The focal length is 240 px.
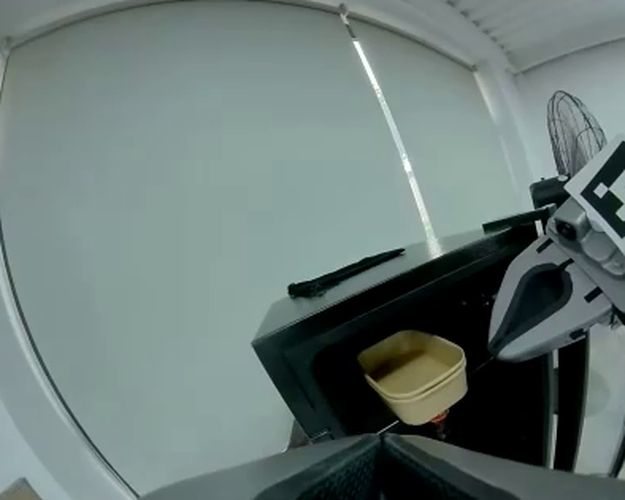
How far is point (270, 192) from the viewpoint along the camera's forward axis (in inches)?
40.18

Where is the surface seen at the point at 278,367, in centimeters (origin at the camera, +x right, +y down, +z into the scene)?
(-3.3, 9.7, 18.9)

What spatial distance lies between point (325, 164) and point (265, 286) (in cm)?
63.1

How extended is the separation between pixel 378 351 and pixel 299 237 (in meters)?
0.729

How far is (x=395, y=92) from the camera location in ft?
4.855

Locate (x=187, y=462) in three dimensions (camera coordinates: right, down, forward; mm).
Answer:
(-498, 695, 628)

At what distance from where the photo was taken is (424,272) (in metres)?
0.213

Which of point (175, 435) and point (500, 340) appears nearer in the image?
point (500, 340)

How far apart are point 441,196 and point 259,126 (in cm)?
114.1

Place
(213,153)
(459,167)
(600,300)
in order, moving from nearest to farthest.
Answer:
1. (600,300)
2. (213,153)
3. (459,167)

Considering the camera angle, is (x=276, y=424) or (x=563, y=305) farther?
(x=276, y=424)

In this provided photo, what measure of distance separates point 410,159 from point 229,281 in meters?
1.218

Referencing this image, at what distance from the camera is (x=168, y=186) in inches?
34.05

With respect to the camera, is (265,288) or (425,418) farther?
(265,288)

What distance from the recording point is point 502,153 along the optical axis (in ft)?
6.864

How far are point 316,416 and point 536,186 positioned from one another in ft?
3.730

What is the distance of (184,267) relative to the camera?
2.711 feet

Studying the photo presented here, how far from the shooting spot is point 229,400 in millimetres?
751

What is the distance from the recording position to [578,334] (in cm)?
10.2

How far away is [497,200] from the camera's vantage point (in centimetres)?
181.4

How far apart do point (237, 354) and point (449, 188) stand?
5.299 feet

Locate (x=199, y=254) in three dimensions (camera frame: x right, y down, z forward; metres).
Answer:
(-0.398, 0.005, 0.858)

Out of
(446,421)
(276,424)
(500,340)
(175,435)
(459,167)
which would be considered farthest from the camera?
(459,167)
